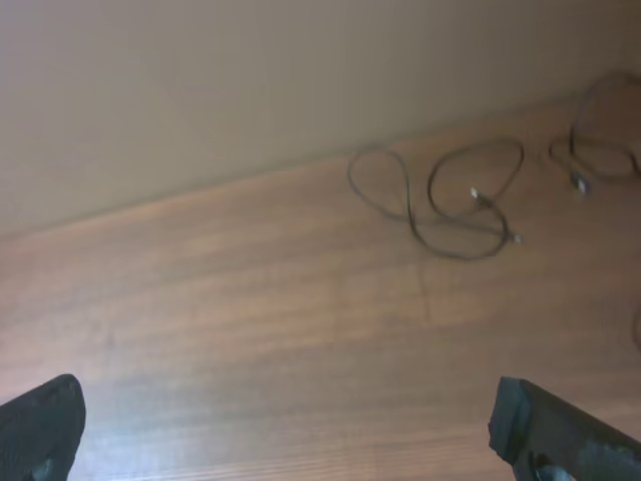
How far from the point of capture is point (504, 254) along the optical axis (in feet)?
1.825

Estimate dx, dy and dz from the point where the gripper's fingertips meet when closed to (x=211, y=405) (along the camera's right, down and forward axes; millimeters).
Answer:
(-121, 158, 403)

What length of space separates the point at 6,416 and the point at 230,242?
0.635 metres

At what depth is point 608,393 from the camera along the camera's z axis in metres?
0.418

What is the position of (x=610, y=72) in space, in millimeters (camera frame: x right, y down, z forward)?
(474, -274, 730)

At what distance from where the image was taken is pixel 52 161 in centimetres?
76.7

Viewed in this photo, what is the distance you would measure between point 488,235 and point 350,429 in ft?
1.009

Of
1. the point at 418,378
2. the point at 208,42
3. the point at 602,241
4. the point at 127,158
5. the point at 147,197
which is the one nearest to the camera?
the point at 418,378

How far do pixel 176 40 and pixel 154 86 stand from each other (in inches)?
3.41

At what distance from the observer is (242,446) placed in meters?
0.456

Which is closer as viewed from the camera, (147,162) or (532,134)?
(532,134)

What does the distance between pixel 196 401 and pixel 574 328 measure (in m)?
0.428

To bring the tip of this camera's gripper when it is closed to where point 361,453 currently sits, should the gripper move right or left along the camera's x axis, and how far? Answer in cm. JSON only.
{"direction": "right", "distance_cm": 4.5}

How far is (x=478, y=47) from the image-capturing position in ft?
2.251

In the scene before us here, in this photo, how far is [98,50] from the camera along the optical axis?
640 mm

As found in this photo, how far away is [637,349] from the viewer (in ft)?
1.446

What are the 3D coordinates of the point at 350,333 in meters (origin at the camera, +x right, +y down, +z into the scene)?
(0.035, 0.112, 0.525)

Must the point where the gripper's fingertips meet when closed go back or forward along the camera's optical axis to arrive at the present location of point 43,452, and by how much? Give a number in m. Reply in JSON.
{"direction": "back", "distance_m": 0.018}

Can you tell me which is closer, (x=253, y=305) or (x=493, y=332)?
(x=493, y=332)

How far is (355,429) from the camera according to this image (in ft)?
1.456

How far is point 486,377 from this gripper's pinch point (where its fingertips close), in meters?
0.413

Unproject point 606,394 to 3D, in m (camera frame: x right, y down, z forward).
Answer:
(0.267, 0.144, 0.417)

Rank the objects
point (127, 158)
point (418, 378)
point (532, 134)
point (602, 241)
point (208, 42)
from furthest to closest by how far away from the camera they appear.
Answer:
1. point (127, 158)
2. point (532, 134)
3. point (208, 42)
4. point (602, 241)
5. point (418, 378)

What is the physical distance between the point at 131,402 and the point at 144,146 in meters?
0.449

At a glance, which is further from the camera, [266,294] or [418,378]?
[266,294]

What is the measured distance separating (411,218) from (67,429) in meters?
0.586

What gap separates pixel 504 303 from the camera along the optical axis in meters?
0.508
